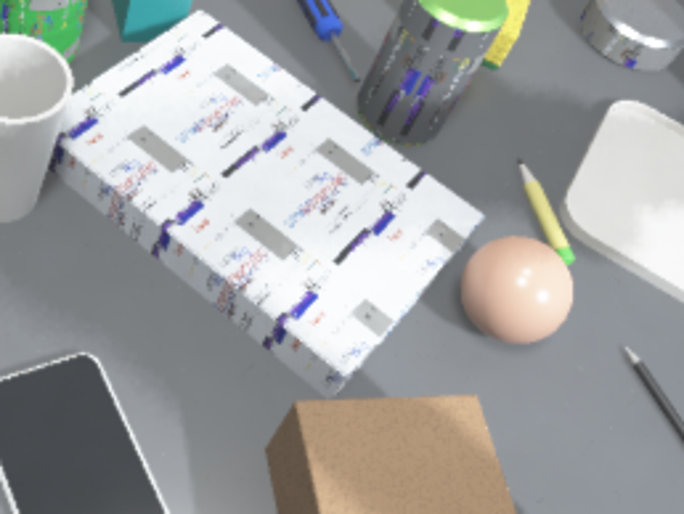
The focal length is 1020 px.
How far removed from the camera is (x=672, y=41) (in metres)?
0.873

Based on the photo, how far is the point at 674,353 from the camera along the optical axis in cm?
72.0

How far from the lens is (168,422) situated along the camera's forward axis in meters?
0.566

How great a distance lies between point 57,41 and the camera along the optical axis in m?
0.655

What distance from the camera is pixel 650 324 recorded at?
0.728 metres

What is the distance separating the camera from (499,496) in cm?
53.9

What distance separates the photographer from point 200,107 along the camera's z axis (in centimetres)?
66.9

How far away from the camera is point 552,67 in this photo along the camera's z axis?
2.829 ft

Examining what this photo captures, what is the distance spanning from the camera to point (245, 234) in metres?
0.620
